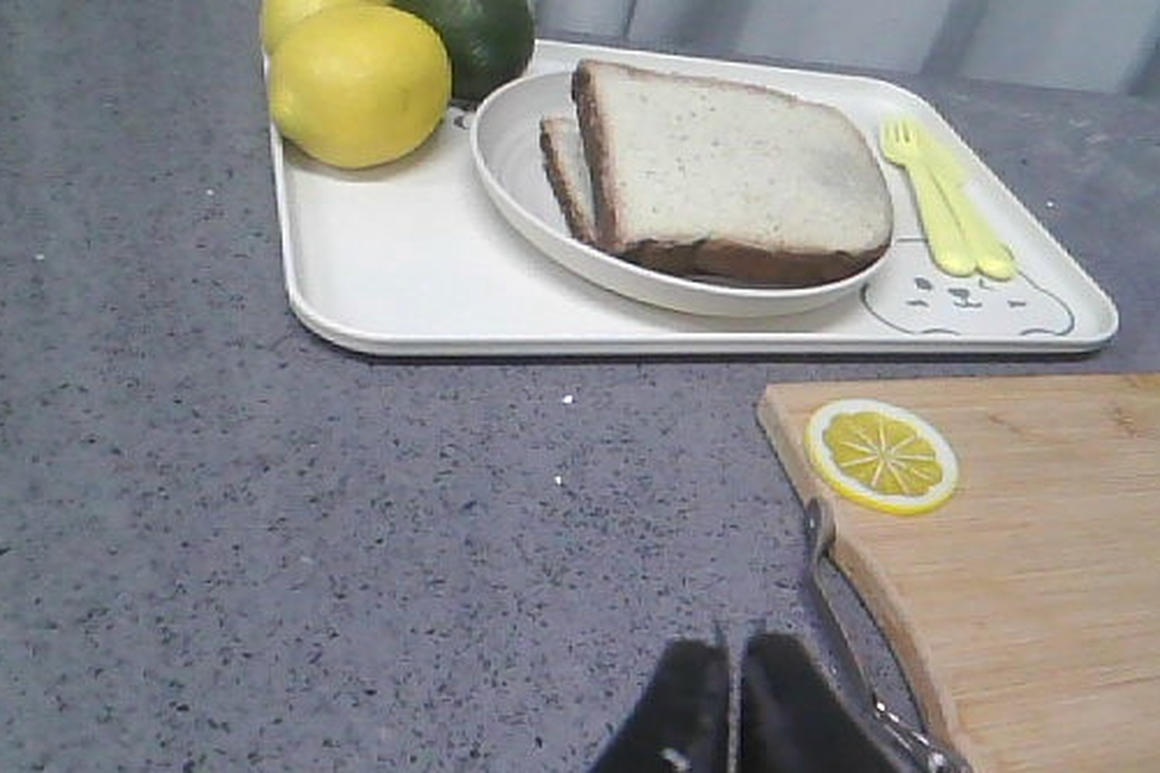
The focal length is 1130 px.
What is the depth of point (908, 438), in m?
0.419
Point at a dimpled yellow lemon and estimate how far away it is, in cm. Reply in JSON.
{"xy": [362, 72], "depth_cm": 46.1}
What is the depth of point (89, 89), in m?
0.500
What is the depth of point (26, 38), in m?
0.520
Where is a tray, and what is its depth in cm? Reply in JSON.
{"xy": [401, 262], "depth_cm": 45.4}
